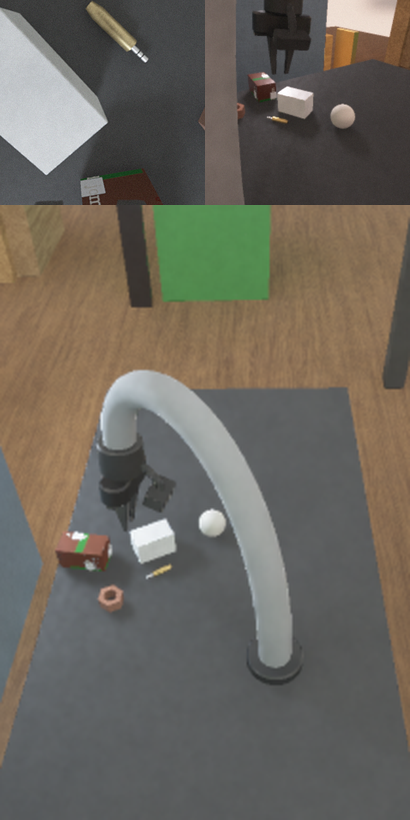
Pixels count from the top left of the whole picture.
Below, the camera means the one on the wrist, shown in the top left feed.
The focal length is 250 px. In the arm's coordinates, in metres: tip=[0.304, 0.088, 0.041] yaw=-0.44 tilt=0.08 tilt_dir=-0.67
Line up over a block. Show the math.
Block: pixel (23, 90)
Where the gripper would land: (79, 118)
Error right in the image ≈ -0.027 m
Error up in the image ≈ 0.032 m
Image right, in the arm's axes = (cos(yaw), sin(yaw)) = (cos(-0.44), sin(-0.44)) = (0.905, -0.426)
Image up, in the arm's axes = (-sin(yaw), cos(yaw)) = (0.426, 0.905)
Move = error right × image right + error up × image up = -0.027 × (0.905, -0.426) + 0.032 × (0.426, 0.905) = (-0.011, 0.040) m
Target = tip + move = (0.304, 0.088) + (-0.011, 0.040) = (0.293, 0.128) m
Length of the move = √((-0.011)² + 0.040²) = 0.041 m
Lined up to begin with (within 0.02 m)? 0.041 ≥ 0.02, so no
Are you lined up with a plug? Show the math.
Plug: pixel (114, 29)
Where the gripper would land: (79, 118)
Error right in the image ≈ 0.022 m
Error up in the image ≈ 0.060 m
Image right, in the arm's axes = (cos(yaw), sin(yaw)) = (cos(-0.44), sin(-0.44)) = (0.905, -0.426)
Image up, in the arm's axes = (-sin(yaw), cos(yaw)) = (0.426, 0.905)
Move = error right × image right + error up × image up = 0.022 × (0.905, -0.426) + 0.060 × (0.426, 0.905) = (0.045, 0.045) m
Target = tip + move = (0.304, 0.088) + (0.045, 0.045) = (0.349, 0.133) m
Length of the move = √(0.045² + 0.045²) = 0.064 m
Lined up (within 0.02 m)? 0.064 ≥ 0.02, so no
